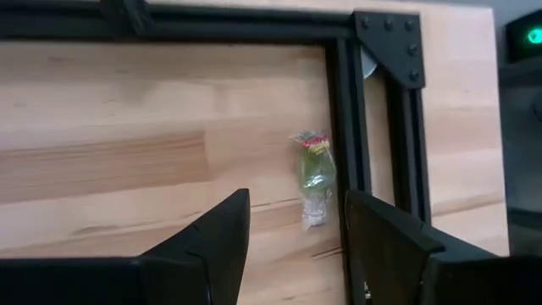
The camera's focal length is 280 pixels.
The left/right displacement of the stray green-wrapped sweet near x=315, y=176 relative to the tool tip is 20 millimeters right.
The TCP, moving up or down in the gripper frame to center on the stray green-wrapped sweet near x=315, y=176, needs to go 40 millimeters down.
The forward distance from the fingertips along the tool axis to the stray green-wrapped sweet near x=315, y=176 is 104 millimeters.
